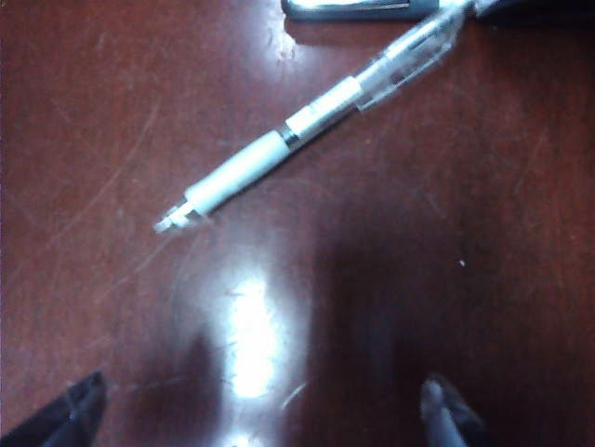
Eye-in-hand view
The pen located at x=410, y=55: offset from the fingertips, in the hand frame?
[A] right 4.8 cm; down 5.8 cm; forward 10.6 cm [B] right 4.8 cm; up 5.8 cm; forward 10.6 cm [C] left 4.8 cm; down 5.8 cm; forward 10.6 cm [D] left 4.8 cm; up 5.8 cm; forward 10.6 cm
B
